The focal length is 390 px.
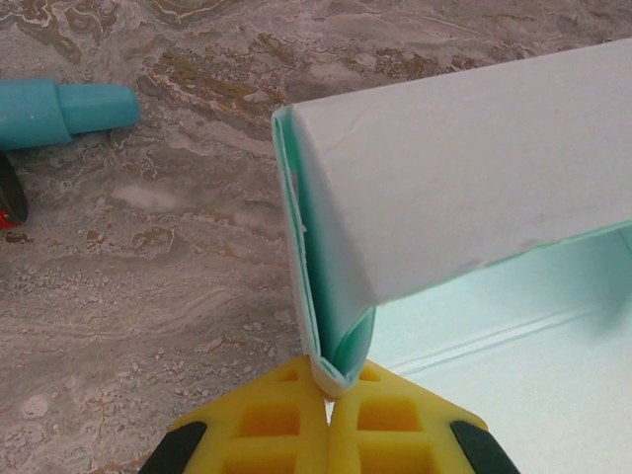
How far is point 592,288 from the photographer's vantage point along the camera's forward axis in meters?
0.159

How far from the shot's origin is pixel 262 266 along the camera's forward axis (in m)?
0.230

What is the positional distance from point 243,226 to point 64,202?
0.312ft

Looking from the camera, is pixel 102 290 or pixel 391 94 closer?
pixel 391 94

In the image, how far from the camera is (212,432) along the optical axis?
6.0 cm

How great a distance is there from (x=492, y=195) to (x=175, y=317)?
7.26 inches

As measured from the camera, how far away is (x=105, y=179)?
0.214 m

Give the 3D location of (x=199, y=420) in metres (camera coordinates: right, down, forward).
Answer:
(-0.020, 0.030, 0.064)

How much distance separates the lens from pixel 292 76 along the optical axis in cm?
26.8

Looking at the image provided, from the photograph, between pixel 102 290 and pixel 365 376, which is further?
pixel 102 290

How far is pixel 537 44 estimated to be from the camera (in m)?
0.360

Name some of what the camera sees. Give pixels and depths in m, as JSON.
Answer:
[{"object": "paper box", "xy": [464, 188], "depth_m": 0.069}]

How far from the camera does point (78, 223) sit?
0.204 m

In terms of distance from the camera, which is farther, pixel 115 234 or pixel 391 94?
pixel 115 234

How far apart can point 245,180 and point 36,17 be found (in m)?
0.151

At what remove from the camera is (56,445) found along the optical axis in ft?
0.590

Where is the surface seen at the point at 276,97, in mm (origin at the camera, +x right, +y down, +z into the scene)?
(-29, -94, 260)

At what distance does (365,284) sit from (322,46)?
0.264 m
